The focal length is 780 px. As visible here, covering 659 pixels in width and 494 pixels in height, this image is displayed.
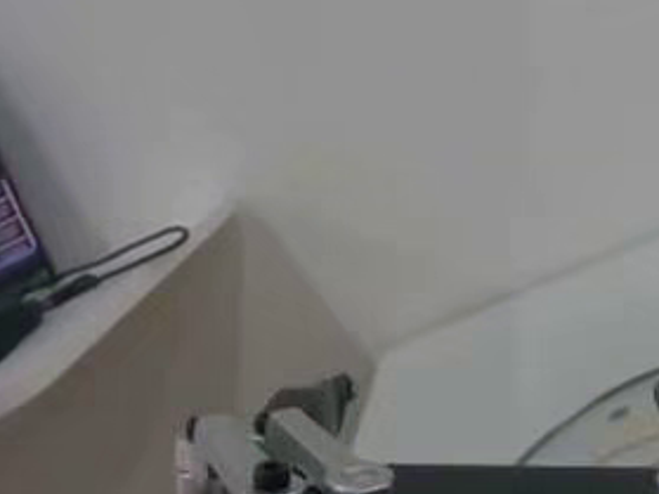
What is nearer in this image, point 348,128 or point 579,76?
point 579,76

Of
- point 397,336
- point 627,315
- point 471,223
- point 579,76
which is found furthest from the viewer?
point 397,336

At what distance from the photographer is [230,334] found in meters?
0.83

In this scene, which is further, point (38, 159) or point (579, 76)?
point (38, 159)

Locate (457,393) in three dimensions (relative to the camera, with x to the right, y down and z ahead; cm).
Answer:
(10.5, 11.8, 63.1)

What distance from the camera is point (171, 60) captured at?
748 mm

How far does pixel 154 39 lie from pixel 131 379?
1.180 ft

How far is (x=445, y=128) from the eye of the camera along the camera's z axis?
0.70 meters

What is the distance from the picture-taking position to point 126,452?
0.92 meters

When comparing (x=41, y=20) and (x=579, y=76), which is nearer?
(x=579, y=76)

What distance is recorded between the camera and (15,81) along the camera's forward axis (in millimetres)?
799

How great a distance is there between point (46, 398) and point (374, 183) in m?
0.45

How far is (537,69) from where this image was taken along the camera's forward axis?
0.65 meters

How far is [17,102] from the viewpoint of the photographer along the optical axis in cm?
80.7

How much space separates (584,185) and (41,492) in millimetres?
701

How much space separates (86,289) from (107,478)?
360 millimetres

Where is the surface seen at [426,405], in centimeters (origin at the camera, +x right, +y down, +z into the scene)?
(8.1, 12.9, 64.1)

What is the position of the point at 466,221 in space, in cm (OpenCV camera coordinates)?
(13.0, -2.5, 72.1)

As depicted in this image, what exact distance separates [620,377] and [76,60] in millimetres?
569

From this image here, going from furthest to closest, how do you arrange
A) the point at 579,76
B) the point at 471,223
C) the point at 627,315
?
the point at 471,223 > the point at 579,76 > the point at 627,315

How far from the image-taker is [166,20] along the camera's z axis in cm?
73.5

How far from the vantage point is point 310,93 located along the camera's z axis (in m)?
0.72

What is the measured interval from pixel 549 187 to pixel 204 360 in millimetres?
402
